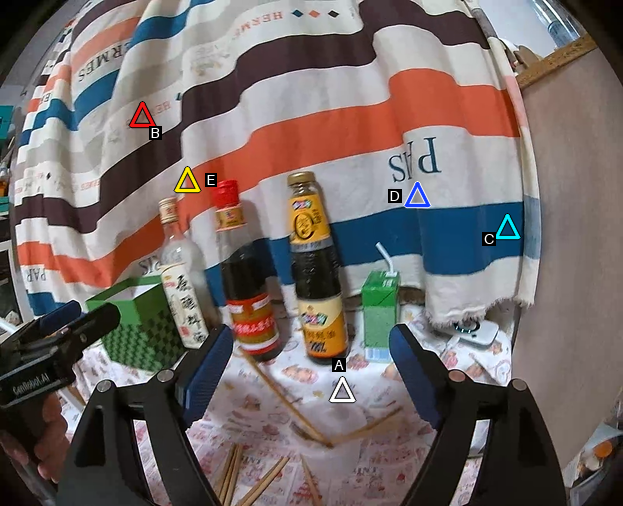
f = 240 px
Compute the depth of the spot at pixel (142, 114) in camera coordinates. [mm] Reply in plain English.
Relative to the camera, the spot at pixel (142, 114) sits at a depth of 270 mm.
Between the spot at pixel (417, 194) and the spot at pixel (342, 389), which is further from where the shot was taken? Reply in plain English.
Comparing the spot at pixel (342, 389) with the spot at pixel (417, 194), the object at greater depth is the spot at pixel (342, 389).
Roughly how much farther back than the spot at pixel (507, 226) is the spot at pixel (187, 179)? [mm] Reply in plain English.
The spot at pixel (187, 179) is farther from the camera than the spot at pixel (507, 226) by 96 mm.
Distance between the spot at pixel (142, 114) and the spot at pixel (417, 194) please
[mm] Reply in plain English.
A straight line from the spot at pixel (142, 114) to the spot at pixel (417, 194) would be 437 mm long.
